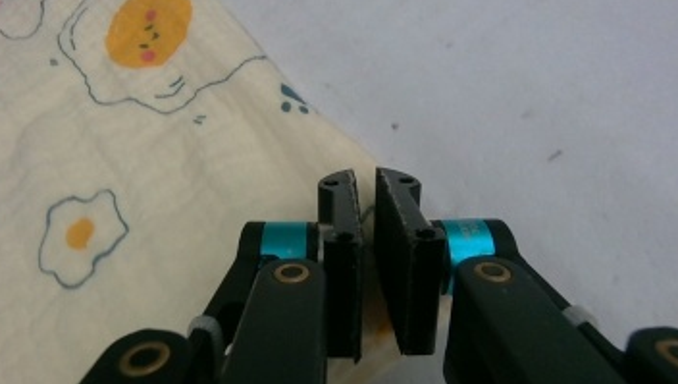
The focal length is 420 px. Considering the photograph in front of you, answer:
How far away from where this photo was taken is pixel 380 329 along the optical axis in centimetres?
8.7

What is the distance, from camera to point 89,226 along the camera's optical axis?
12.6 cm

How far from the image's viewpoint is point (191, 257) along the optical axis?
0.373 feet

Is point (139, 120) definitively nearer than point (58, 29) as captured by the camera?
Yes

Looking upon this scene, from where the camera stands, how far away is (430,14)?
5.64 inches

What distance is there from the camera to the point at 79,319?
0.372 feet

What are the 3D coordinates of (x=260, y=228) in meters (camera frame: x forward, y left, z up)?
(0.083, 0.016, -0.007)

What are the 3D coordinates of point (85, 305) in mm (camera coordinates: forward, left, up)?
(115, 72, -32)

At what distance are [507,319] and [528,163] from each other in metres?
0.068

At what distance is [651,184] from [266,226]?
97 millimetres

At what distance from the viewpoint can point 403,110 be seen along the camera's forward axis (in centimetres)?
12.8

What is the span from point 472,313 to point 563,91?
8.8 cm

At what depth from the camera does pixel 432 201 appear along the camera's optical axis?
114 millimetres

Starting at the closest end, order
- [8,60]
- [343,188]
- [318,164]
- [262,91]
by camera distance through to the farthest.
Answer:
[343,188]
[318,164]
[262,91]
[8,60]

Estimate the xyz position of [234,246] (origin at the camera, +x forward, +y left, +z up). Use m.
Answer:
(0.099, 0.025, -0.013)

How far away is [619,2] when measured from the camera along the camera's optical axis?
0.439ft

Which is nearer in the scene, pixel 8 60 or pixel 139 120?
pixel 139 120

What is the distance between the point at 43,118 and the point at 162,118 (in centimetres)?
5.0

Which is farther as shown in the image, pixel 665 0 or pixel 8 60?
pixel 8 60

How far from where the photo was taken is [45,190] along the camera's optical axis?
0.134 meters

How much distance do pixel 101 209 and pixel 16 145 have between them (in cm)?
5.1

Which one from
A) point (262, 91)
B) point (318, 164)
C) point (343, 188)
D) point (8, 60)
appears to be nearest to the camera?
point (343, 188)

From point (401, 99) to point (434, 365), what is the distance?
76 millimetres
